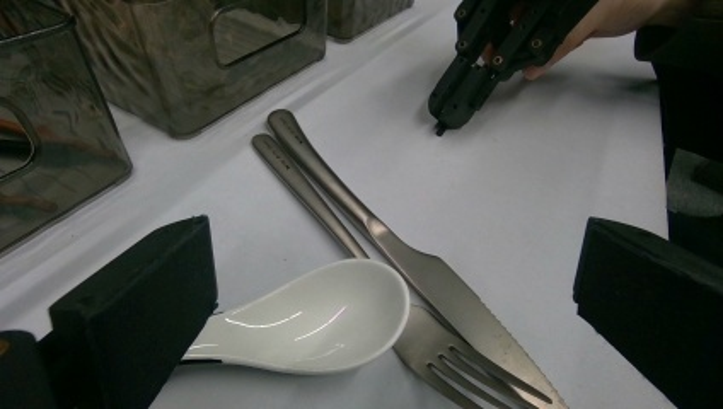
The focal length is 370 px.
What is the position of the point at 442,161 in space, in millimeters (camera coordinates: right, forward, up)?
(50, 231, 27)

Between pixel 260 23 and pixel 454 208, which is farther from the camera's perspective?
pixel 260 23

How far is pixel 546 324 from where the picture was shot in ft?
0.53

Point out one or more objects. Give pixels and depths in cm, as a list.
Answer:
- white spoon [314, 317]: 14.0 cm
- fork [452, 362]: 14.0 cm
- knife [410, 256]: 17.4 cm

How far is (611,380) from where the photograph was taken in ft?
0.48

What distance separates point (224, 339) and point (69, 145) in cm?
11.0

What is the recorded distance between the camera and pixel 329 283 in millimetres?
147

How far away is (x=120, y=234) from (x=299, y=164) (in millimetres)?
94

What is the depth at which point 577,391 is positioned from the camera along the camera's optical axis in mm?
143

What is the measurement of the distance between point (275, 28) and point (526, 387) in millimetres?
239

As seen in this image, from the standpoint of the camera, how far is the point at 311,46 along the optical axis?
0.28m

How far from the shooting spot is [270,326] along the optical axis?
13.6 cm

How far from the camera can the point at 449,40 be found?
1.174 feet

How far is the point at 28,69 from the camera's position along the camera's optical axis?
0.13m

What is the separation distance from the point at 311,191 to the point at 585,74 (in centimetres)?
29.9

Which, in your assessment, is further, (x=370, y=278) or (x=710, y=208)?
(x=710, y=208)

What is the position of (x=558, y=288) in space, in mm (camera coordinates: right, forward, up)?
(93, 175, -40)

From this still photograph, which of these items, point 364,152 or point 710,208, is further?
point 710,208
